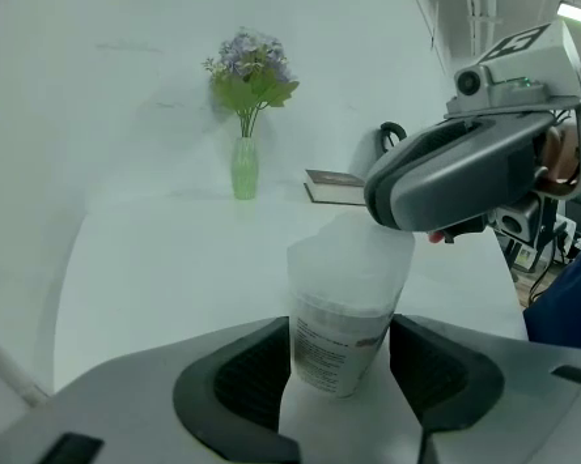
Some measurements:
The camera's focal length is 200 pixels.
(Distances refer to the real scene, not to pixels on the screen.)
spatial distance point (446, 319) to point (244, 233) ... 26.6 cm
the translucent cotton swab container camera distance ... 6.9 cm
point (316, 77) ↔ point (431, 195) distance ... 73.4 cm
